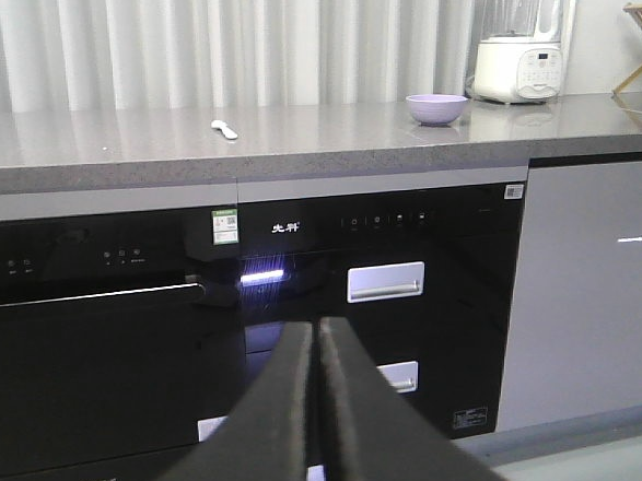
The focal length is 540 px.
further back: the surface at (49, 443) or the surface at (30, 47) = surface at (30, 47)
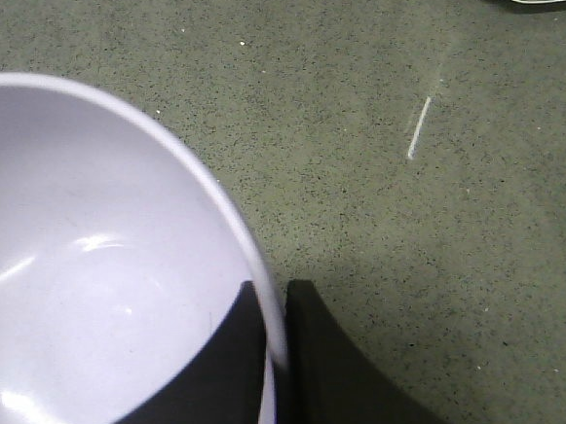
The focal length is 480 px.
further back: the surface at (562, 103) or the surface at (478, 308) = surface at (562, 103)
